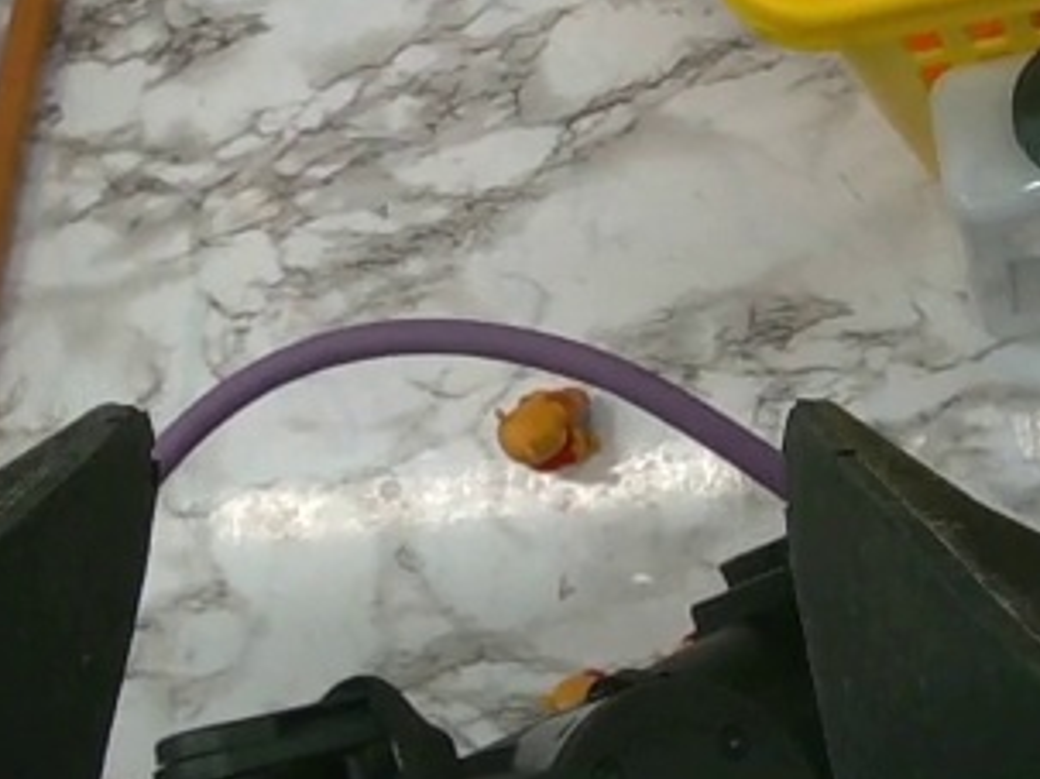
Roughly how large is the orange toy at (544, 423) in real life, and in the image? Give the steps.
Actual span ≈ 3.3 cm
Edges: (537, 392), (556, 472)
Apparent span = sqrt((556 - 537)^2 + (472 - 392)^2) = 82 px
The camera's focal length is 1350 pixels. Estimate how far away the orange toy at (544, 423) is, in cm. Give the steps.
Depth = focal length * actual span / apparent span = 1350 * 3.3 / 82 = 54.3 cm
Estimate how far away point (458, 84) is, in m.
0.60
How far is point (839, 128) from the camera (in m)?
0.54
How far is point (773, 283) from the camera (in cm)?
52.8
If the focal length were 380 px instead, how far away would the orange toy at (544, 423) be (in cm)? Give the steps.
Depth = focal length * actual span / apparent span = 380 * 3.3 / 82 = 15.3 cm
